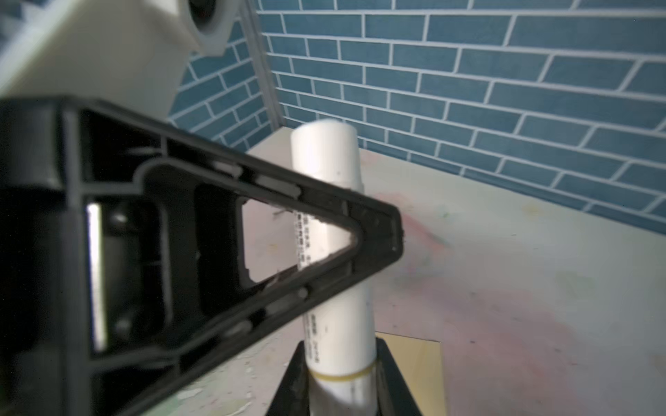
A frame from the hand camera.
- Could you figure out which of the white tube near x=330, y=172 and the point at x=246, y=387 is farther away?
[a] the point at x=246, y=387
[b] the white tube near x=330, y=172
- [a] the point at x=246, y=387
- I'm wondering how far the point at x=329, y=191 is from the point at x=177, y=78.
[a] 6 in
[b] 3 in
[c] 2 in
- [b] 3 in
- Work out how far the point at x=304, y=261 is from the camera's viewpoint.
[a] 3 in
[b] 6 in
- [a] 3 in
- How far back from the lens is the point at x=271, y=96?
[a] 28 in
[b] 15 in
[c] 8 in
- [a] 28 in
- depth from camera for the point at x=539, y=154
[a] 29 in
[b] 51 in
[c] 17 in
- [c] 17 in
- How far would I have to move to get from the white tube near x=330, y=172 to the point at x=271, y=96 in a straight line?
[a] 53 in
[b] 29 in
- [b] 29 in
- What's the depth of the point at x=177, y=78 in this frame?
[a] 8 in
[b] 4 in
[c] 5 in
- [b] 4 in
